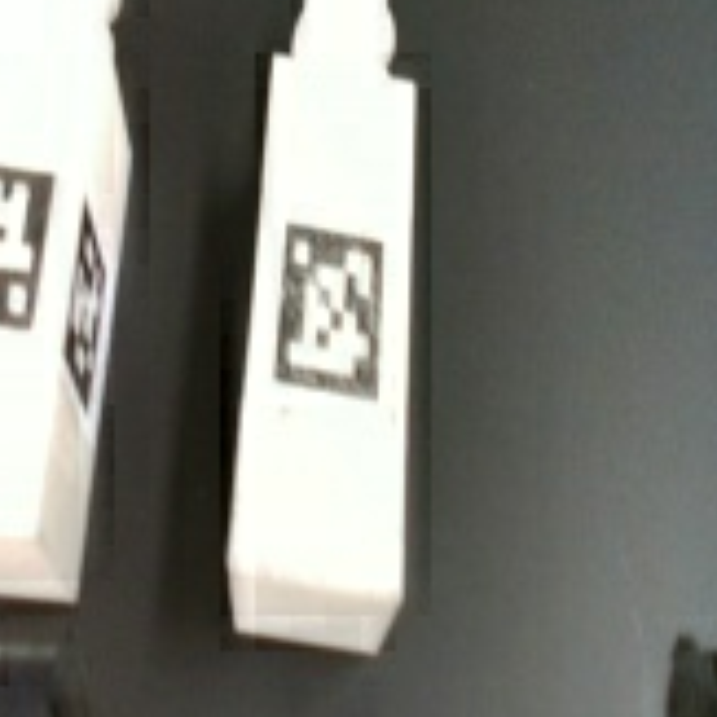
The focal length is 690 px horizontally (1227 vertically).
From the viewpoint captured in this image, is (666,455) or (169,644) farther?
(666,455)

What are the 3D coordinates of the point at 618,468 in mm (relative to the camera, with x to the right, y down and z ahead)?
(60, 14, 164)

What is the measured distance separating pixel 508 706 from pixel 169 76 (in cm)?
11.6

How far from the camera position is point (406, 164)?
14.0cm

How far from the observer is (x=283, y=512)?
0.121 metres

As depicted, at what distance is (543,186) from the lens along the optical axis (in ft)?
0.586

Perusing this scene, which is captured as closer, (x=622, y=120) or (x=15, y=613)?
(x=15, y=613)

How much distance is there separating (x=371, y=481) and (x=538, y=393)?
0.192ft

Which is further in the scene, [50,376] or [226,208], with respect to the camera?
[226,208]

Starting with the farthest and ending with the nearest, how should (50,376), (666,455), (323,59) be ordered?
(666,455), (323,59), (50,376)

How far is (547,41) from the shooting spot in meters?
0.189

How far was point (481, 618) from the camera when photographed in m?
0.152

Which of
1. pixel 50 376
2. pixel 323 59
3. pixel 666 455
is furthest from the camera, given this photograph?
pixel 666 455

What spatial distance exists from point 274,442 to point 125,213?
64 mm

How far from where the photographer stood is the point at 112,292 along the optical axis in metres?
0.156

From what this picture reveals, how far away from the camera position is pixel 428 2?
188 mm

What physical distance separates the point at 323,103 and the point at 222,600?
0.062m

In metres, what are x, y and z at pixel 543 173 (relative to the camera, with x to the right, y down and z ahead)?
(0.047, -0.027, 0.179)

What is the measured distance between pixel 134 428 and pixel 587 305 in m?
0.108

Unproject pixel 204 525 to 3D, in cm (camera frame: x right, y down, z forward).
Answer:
(-3.3, 2.0, 14.9)

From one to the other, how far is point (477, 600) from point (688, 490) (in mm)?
53

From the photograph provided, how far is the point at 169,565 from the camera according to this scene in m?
0.146

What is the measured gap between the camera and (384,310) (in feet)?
0.432
